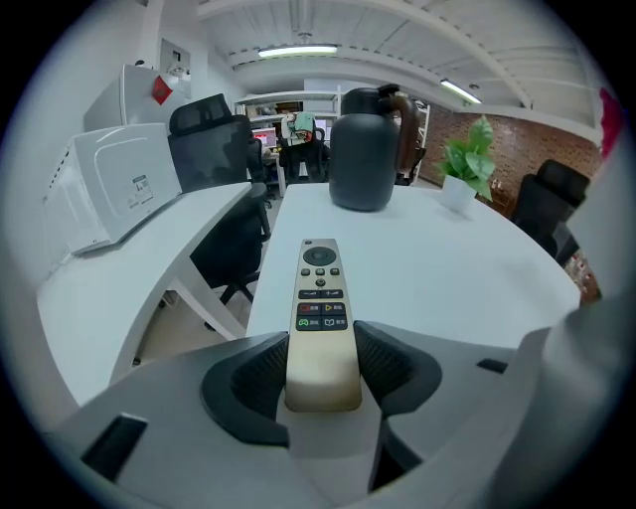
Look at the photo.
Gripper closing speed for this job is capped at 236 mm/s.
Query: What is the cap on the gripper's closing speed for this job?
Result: The gripper's closing speed is capped at 236 mm/s.
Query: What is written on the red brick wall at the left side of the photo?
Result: The brick wall is on the right.
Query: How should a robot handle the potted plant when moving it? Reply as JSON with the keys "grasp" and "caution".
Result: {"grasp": "hold it by the pot", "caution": "keep it upright and avoid crushing the leaves"}
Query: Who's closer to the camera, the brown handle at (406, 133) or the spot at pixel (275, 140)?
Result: the brown handle at (406, 133)
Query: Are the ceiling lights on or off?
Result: The ceiling lights are on.
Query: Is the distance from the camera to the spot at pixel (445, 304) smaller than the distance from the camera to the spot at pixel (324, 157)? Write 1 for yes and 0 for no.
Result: 1
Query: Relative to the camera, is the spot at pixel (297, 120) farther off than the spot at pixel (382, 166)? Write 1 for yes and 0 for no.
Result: 1
